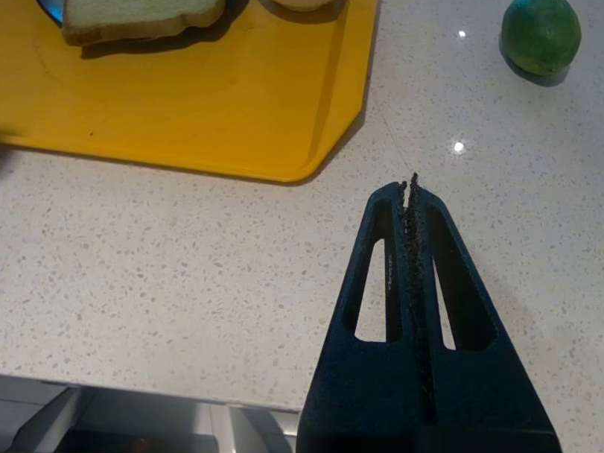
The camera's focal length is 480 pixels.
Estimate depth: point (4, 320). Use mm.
335 mm
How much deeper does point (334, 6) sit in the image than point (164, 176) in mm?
66 mm
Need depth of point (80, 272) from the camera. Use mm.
346 mm
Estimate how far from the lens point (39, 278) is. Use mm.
346 mm
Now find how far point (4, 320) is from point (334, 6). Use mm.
363 mm
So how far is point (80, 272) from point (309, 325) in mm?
163 mm
